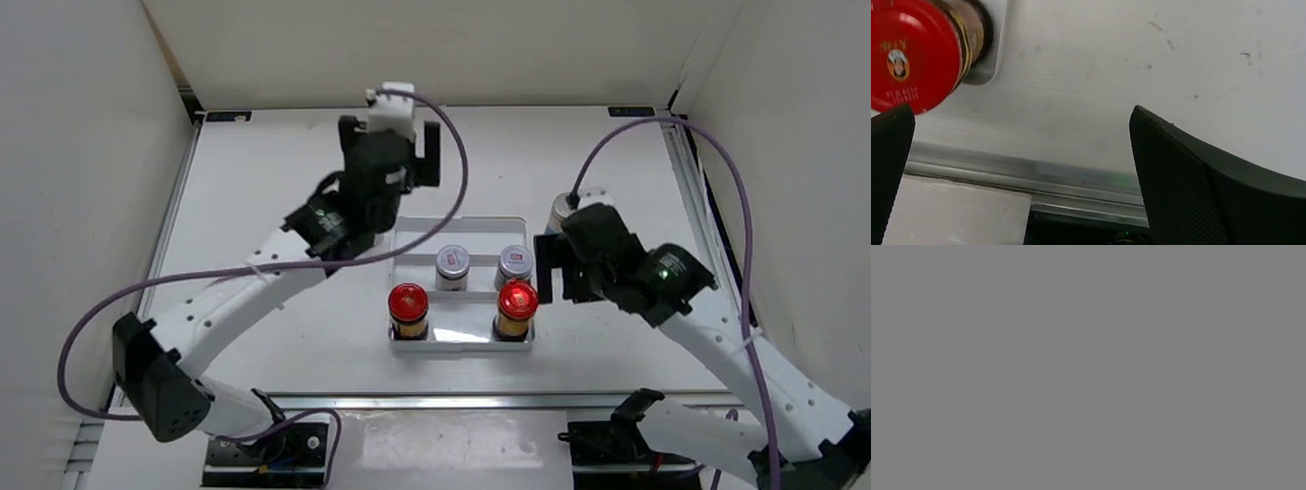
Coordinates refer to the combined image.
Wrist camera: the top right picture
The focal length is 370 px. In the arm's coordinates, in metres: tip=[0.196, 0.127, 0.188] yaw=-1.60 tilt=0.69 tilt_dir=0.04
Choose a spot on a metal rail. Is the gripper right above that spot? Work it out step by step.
Metal rail: pixel (1045, 170)
Where the gripper would land: (1039, 52)
Error right in the image: about 0.007 m
Error up in the image: about -0.114 m
Image right, in the arm's axes = (cos(yaw), sin(yaw)) = (cos(-1.60), sin(-1.60)) = (-0.029, -1.000)
Image up, in the arm's axes = (-sin(yaw), cos(yaw)) = (1.000, -0.029)
Move = error right * image right + error up * image up = 0.007 * (-0.029, -1.000) + (-0.114) * (1.000, -0.029) = (-0.114, -0.004) m
New position = tip + move = (0.196, 0.127) + (-0.114, -0.004) = (0.082, 0.123) m
Length of the move = sqrt((-0.114)^2 + (-0.004)^2) = 0.114 m
Lined up (within 0.02 m)? 0.114 >= 0.02, so no
